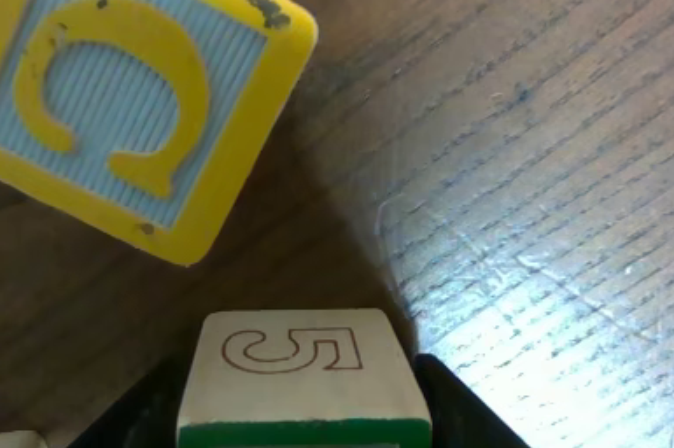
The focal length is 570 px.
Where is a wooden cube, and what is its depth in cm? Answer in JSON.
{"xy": [301, 427], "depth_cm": 6.7}
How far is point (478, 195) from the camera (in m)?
0.091
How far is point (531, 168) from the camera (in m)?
0.090
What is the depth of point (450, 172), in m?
0.090
